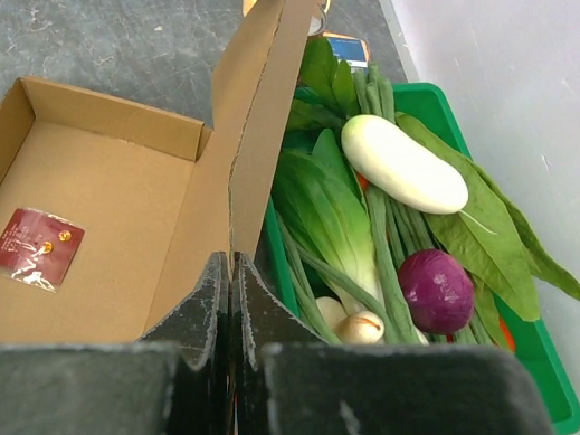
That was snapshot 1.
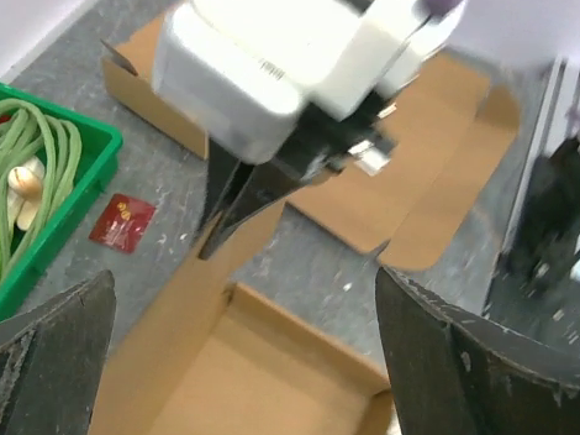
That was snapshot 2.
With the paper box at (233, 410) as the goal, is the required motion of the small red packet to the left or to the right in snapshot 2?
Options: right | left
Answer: right
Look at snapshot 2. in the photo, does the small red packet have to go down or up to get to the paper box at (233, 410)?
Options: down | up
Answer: down
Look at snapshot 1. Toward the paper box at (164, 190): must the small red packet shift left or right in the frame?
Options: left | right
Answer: right
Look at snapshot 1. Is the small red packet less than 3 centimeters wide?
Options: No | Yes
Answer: No
